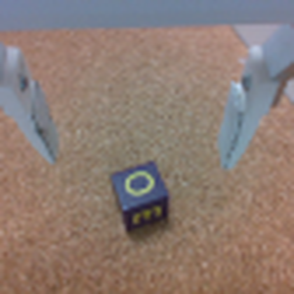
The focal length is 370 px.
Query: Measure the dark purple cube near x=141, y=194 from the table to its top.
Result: Its top is 3.5 cm up.
